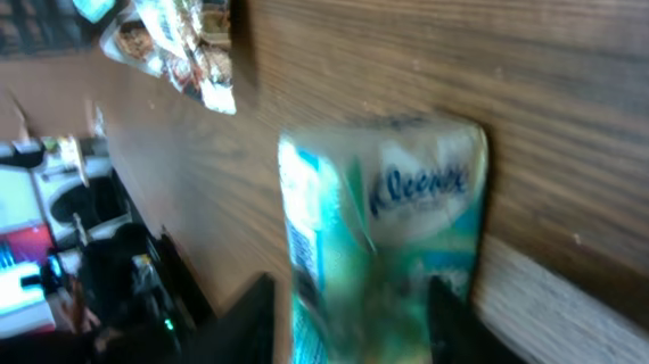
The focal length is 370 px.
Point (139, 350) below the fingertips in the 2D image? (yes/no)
Yes.

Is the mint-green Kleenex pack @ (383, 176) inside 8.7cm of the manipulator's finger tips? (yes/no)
Yes.

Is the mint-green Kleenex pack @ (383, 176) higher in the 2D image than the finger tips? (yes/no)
Yes.

